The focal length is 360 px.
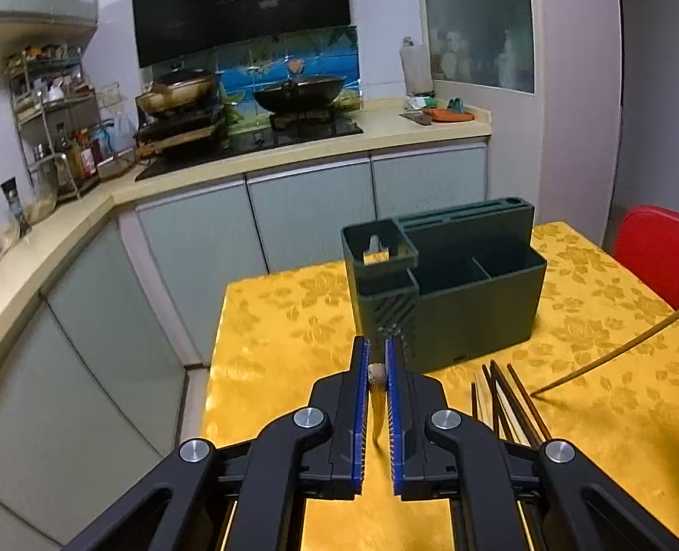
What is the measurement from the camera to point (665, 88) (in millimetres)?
1216

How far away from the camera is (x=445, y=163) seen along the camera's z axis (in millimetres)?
1046

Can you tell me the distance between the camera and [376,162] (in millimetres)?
1017

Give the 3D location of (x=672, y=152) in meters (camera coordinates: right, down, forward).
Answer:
(1.899, -0.697, 1.331)

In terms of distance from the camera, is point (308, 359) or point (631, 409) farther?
point (308, 359)

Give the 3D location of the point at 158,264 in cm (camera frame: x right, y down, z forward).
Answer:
(-59.2, -3.1, 107.6)

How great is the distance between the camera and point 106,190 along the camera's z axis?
99.5cm

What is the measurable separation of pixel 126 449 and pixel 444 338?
867 millimetres

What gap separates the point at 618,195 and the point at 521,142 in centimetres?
172.5

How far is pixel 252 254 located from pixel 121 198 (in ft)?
1.501

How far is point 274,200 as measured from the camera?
1.032 meters

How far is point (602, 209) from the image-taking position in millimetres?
902

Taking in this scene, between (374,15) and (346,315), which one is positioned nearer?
(346,315)

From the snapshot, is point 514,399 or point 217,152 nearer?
point 514,399

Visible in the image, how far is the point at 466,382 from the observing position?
0.374 meters

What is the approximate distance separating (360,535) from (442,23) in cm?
151.8

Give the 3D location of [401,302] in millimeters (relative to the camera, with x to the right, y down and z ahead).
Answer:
(57, 25, 330)

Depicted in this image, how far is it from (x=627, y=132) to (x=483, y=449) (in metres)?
2.552

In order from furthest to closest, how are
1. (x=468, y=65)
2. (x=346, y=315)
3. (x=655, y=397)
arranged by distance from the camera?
(x=468, y=65)
(x=346, y=315)
(x=655, y=397)

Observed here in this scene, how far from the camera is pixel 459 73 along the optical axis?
3.666 ft

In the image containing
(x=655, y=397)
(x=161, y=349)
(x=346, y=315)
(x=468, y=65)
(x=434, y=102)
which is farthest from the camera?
(x=434, y=102)

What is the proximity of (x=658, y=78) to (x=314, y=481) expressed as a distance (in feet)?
8.090

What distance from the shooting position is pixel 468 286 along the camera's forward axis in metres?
0.336
